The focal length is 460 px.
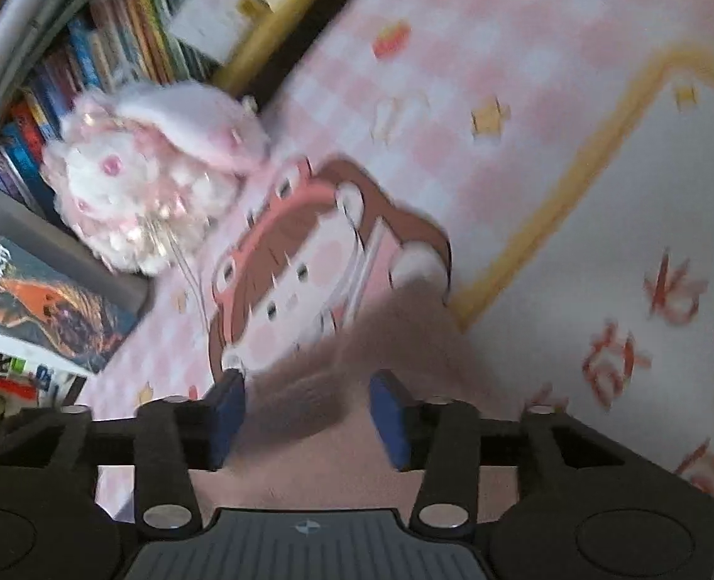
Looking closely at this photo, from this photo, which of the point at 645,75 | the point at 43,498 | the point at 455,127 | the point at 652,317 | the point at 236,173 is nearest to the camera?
the point at 43,498

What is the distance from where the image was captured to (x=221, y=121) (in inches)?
14.53

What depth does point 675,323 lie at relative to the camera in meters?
0.150

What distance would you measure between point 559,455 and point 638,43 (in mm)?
217

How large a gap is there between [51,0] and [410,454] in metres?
0.467

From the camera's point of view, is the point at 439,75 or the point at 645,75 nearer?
the point at 645,75

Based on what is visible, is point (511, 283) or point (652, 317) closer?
point (652, 317)

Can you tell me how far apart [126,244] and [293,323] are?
242 millimetres

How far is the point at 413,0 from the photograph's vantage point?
0.325m

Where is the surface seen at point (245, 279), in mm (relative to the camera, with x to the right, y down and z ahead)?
(-89, -8, 368)

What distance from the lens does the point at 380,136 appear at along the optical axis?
0.303 m

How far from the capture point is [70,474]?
60mm

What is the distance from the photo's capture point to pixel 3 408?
2.198ft

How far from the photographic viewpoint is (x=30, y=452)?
0.068m

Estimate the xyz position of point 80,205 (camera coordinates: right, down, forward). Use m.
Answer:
(-0.261, -0.079, 0.384)

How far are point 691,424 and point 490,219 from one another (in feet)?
0.447

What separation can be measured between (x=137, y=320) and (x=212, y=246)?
0.556ft

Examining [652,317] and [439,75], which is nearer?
[652,317]

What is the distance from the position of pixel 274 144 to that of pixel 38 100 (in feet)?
0.966

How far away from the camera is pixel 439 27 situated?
293 millimetres

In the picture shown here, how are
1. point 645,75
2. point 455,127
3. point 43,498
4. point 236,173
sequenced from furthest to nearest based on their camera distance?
point 236,173
point 455,127
point 645,75
point 43,498

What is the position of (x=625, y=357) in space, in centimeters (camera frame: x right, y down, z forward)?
(10.6, 2.7, 16.1)

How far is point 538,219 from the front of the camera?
0.678 feet
